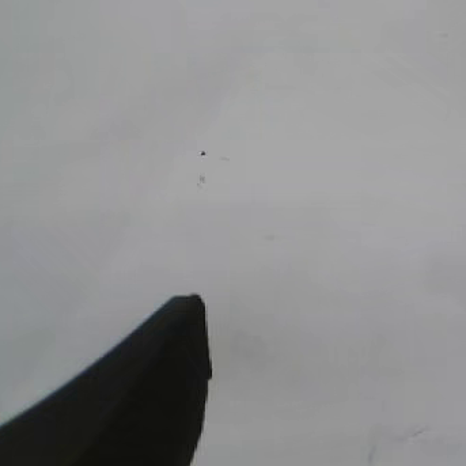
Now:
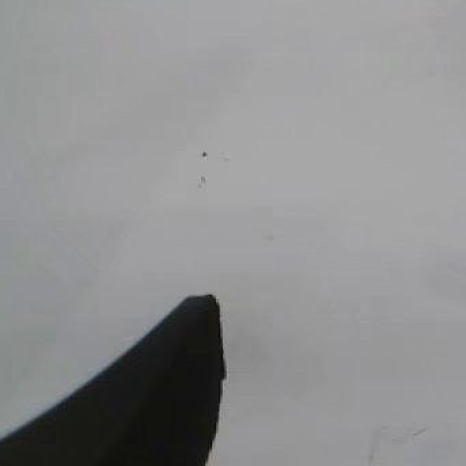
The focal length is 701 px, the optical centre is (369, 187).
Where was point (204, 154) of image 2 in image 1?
[202, 153]
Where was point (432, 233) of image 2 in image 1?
[431, 232]
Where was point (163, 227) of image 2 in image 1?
[160, 226]
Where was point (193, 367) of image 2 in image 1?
on the gripper
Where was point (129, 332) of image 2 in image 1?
[125, 331]
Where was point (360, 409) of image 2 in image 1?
[358, 410]
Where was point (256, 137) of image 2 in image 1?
[254, 136]
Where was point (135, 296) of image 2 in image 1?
[131, 296]
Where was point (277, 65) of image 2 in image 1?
[276, 64]
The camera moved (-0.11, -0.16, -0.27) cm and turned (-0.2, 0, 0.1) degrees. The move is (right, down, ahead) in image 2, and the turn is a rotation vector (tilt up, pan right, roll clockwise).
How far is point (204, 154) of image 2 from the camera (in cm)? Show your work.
Same point in image 1: (202, 153)
Lens distortion: small
With the camera's turn undone = (202, 153) rotated by (0.2, 0, -0.1) degrees = (202, 151)
Disparity in y = 151 − 154 = -3 px, too small to triangulate
Estimated depth ≈ 43.1 cm
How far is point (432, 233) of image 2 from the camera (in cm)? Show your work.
Same point in image 1: (431, 232)
Lens distortion: small
With the camera's turn undone = (431, 232) rotated by (0.2, 0, -0.1) degrees = (431, 229)
Disparity in y = 229 − 233 = -4 px, too small to triangulate
Estimated depth ≈ 39.8 cm
